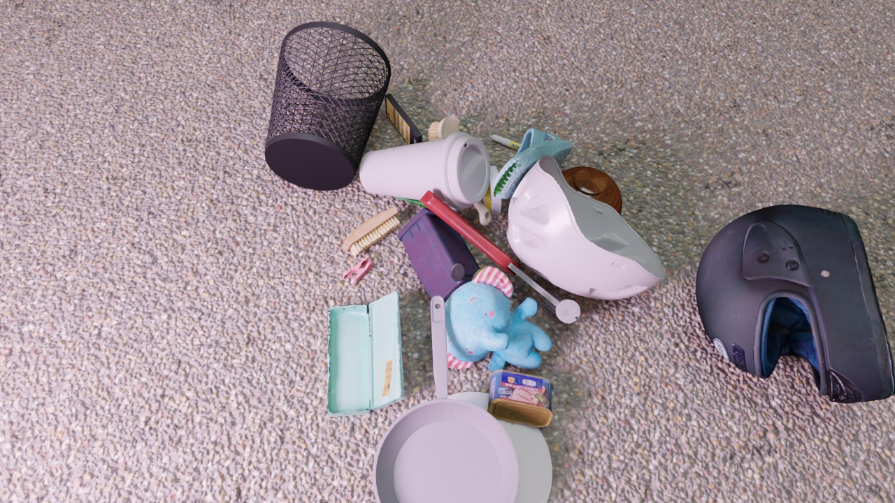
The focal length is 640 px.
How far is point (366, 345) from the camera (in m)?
0.988
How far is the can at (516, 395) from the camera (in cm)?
97.4
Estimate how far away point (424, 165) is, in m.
1.079
